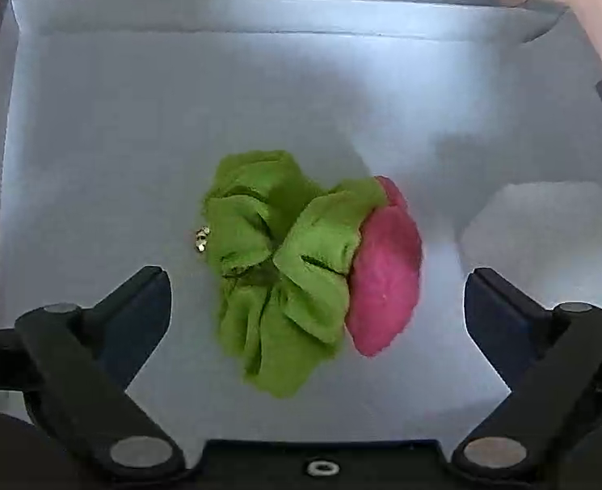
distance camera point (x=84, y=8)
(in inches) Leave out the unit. 9.5
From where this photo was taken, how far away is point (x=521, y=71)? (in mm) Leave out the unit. 307
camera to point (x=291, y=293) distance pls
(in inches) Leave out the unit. 7.5
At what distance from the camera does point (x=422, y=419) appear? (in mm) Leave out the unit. 224
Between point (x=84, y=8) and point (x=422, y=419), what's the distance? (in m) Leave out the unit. 0.224
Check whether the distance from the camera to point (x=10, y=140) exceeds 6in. Yes.
